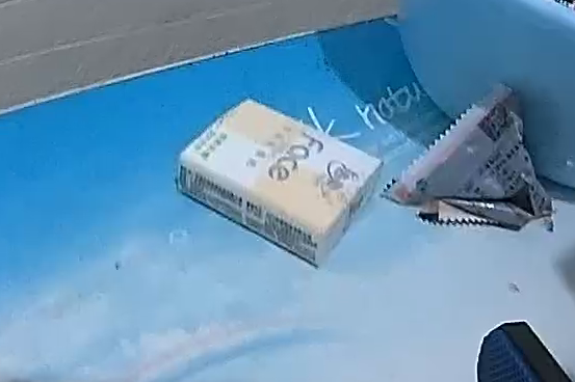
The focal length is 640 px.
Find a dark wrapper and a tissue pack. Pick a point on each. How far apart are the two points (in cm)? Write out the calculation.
Dark wrapper: at (479, 169), depth ~ 23.2 cm
Tissue pack: at (282, 176), depth ~ 22.6 cm
Difference in the image plane ~ 7.8 cm
Depth difference = 23.2 - 22.6 = 0.6 cm
Straight-line distance = sqrt(difference in the image plane**2 + depth difference**2) = sqrt(7.8**2 + 0.6**2) = 7.8 cm
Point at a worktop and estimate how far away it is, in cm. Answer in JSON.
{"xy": [17, 283], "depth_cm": 21.1}
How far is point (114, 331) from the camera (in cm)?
19.9
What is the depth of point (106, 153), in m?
0.265
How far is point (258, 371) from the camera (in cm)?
19.0
